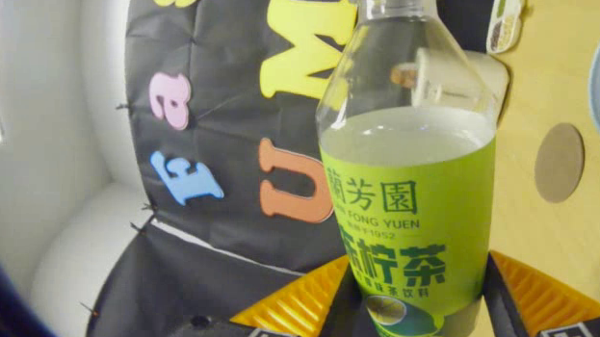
Quick one: how much further out is the spot at pixel (224, 154) than the spot at pixel (564, 164) in mm?
I'd say 832 millimeters.
Length of the straight line joining the spot at pixel (424, 251) and the bottle near (407, 161) in mm?
roughly 36 millimeters
What distance is the spot at pixel (239, 99) from the camera at in mm?
It's roughly 951 millimeters from the lens.
Distance of the bottle near (407, 161) from the lens in mm?
I'd estimate 81 millimeters.
Which is nearer in depth, the spot at pixel (420, 216) or the spot at pixel (407, 323)?
The spot at pixel (420, 216) is closer to the camera.
Find the distance between the spot at pixel (424, 251) and the camera. (in mm)
About 92 millimeters from the camera.
What's the camera's distance to the spot at pixel (369, 233) in mm?
Close to 98 millimeters.
how far apart the spot at pixel (564, 164) and the spot at pixel (224, 154)
(in mm)
About 998 millimeters.
